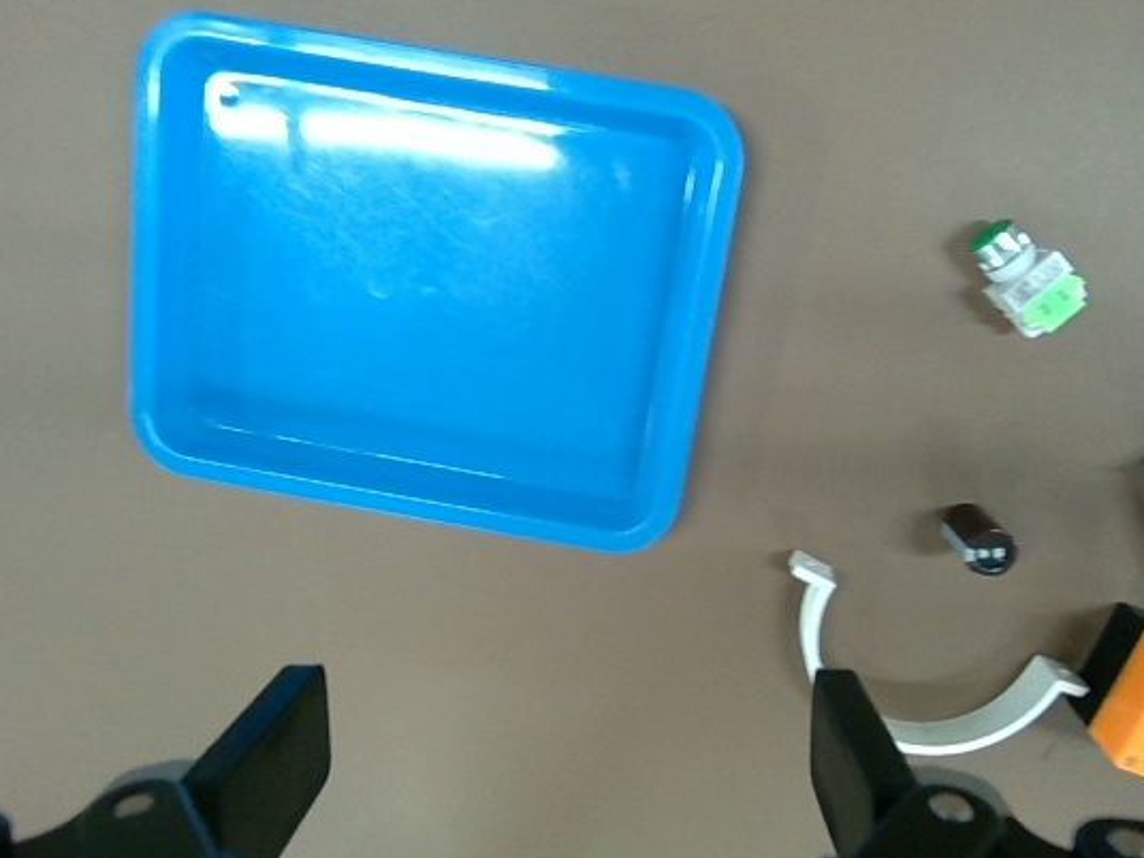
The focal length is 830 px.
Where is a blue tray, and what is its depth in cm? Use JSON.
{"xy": [432, 272], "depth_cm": 48.7}
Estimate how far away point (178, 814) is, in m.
0.103
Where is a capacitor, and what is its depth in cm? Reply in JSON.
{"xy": [972, 532], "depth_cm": 47.0}
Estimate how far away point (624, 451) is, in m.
0.507
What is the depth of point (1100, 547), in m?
0.506
